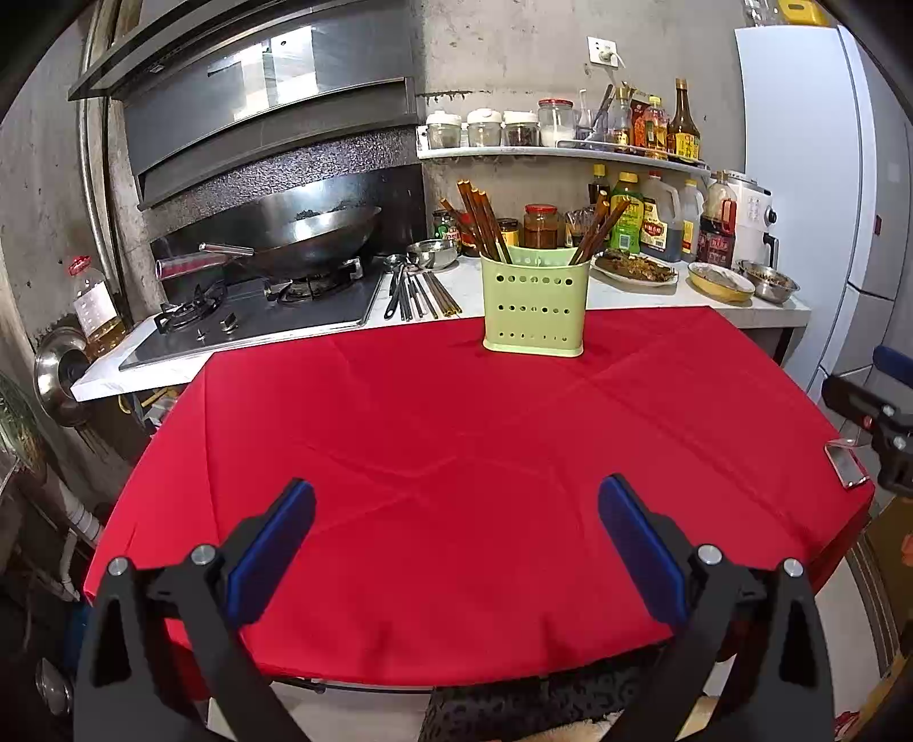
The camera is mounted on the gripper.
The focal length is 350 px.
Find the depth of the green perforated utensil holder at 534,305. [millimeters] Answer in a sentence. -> From where the picture was taken, the green perforated utensil holder at 534,305 is about 437 mm away.
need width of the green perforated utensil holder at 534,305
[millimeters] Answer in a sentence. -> The width of the green perforated utensil holder at 534,305 is 134 mm.
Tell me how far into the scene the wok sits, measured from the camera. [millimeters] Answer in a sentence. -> The distance between the lens and the wok is 587 mm.
